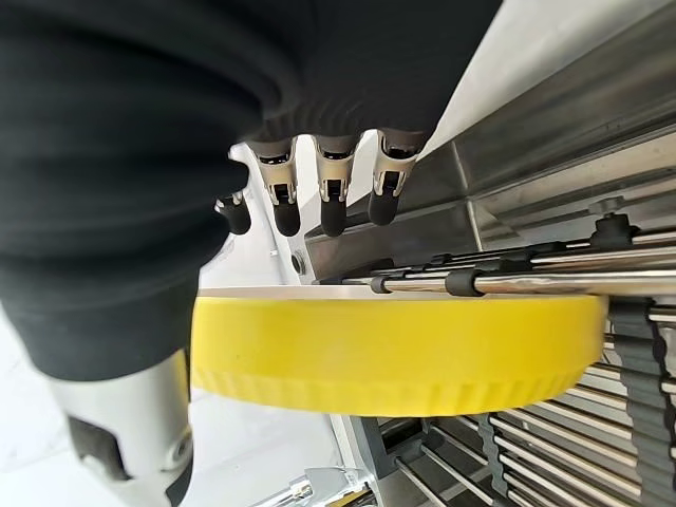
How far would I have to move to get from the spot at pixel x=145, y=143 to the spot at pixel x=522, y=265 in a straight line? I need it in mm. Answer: 156
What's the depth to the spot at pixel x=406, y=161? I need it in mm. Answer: 130
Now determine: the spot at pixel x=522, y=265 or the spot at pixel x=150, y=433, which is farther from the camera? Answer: spot at pixel x=522, y=265
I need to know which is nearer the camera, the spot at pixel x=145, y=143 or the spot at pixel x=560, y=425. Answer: spot at pixel x=145, y=143
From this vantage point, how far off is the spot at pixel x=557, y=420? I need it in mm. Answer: 226
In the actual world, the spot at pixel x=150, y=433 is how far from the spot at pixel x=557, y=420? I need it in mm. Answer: 261
